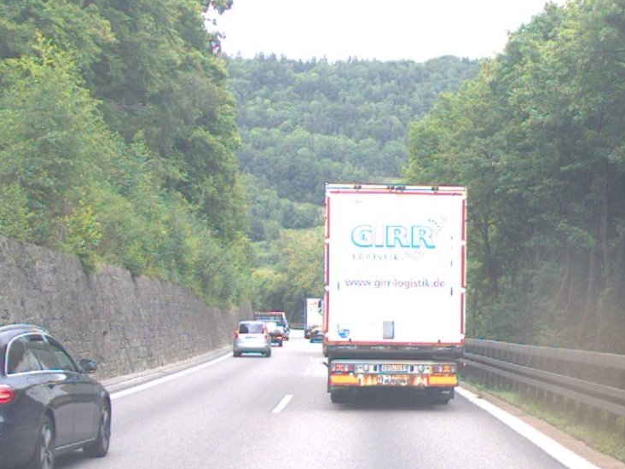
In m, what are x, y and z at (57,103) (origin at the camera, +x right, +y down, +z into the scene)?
(-5.78, -2.82, 32.30)

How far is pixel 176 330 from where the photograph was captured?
181 feet

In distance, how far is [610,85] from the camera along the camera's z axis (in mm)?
32538

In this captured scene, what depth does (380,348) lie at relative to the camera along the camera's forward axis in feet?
79.0

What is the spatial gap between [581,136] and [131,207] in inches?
776

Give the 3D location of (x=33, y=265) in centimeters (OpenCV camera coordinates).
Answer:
(-596, 65, 3025)

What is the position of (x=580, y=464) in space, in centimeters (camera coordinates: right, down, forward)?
(308, 251, 1553)

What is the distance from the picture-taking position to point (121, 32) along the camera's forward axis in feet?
215

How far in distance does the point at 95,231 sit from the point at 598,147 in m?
14.5

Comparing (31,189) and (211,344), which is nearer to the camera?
(31,189)

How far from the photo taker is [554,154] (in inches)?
1801

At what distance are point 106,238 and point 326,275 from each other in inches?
718

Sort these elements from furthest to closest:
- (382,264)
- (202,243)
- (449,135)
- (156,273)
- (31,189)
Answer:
(202,243)
(449,135)
(156,273)
(31,189)
(382,264)

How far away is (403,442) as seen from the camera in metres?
18.7

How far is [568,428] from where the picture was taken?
20.8 m

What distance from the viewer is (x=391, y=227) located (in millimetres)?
24232

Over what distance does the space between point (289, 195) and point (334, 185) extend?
2.66ft

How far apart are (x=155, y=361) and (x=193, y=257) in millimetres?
18096

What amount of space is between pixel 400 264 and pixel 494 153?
34.3m

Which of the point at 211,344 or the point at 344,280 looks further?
the point at 211,344

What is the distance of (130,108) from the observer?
7461cm

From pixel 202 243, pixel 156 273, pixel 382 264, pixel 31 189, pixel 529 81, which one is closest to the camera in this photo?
pixel 382 264

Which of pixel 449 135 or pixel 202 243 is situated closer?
pixel 449 135
